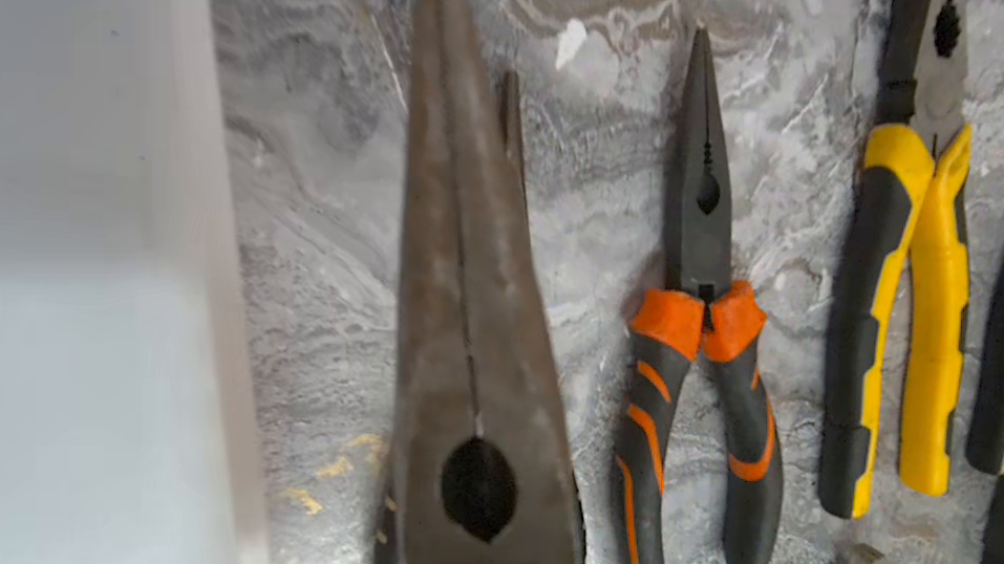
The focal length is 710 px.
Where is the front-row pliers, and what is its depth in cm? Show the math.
Position in the image: (703, 315)
Opposite edges: (632, 323), (764, 314)
Size in the image = √((764 - 632)² + (323 - 314)²) = 132 px
Physical size ≈ 4.2 cm
Distance = focal length · physical size / size in the image = 710 · 4.2 / 132 = 22.6 cm
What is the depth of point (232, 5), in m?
0.16
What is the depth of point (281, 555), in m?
0.19
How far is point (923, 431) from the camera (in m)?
0.26
